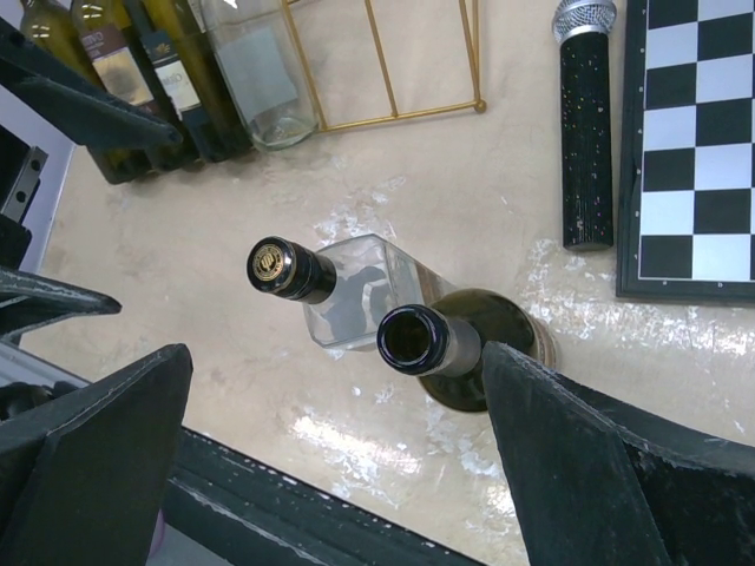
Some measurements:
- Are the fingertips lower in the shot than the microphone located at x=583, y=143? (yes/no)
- yes
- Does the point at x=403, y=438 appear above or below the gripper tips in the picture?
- below
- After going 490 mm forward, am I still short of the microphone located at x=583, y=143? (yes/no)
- no
